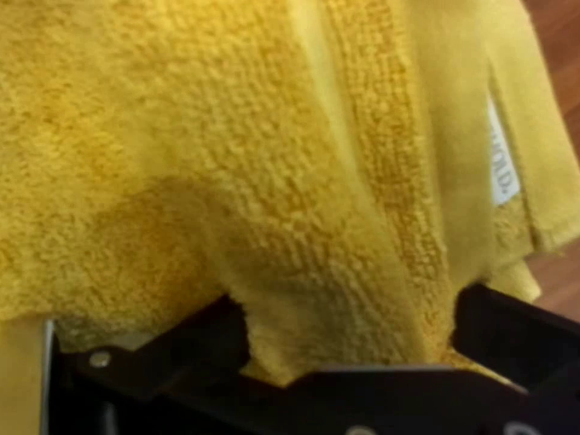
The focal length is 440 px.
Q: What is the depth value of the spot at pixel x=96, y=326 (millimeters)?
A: It's 114 millimeters away.
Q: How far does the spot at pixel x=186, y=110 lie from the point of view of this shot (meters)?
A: 0.099 meters.
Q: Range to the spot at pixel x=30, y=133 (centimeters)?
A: About 10.2 centimeters.
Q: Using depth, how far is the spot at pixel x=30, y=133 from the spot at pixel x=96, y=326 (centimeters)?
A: I get 5.2 centimeters.
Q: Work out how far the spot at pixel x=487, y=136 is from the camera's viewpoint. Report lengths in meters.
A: About 0.124 meters from the camera.
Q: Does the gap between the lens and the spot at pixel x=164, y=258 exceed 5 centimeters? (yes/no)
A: yes
